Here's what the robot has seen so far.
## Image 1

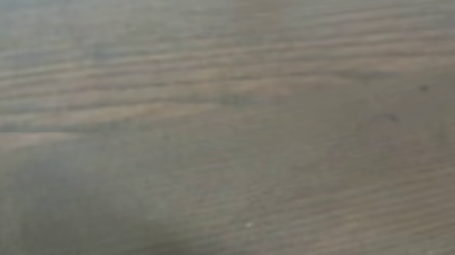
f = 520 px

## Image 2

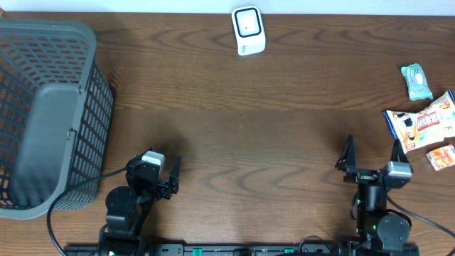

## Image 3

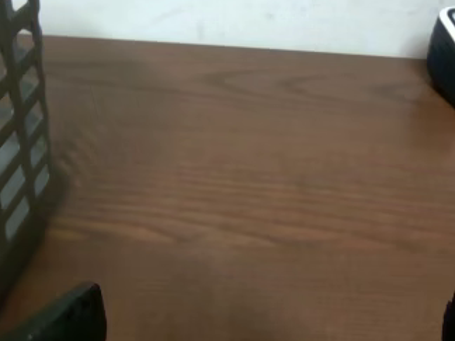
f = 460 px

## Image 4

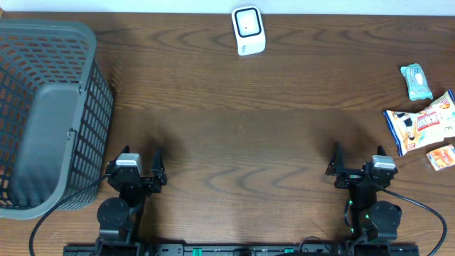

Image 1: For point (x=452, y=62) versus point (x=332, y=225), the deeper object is point (x=452, y=62).
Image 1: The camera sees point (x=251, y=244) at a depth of 249 mm.
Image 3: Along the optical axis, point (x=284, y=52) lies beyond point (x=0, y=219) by 345 mm.
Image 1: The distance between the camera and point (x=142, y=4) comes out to 391 mm.
